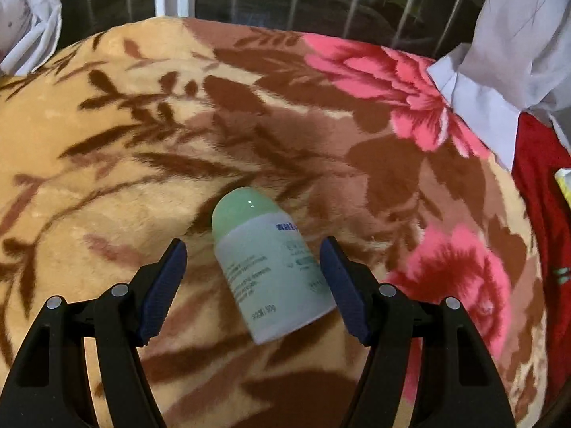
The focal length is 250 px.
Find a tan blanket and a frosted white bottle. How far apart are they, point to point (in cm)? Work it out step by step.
Tan blanket: at (101, 171), depth: about 16.6 cm
Frosted white bottle: at (276, 281), depth: about 9.7 cm
Difference in the image plane: about 14.0 cm
Depth difference = 16.6 - 9.7 = 6.9 cm
Total distance = sqrt(difference in the image plane^2 + depth difference^2) = sqrt(14.0^2 + 6.9^2) = 15.6 cm
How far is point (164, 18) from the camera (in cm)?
25.5
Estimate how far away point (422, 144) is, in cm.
22.2
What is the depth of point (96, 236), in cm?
13.7
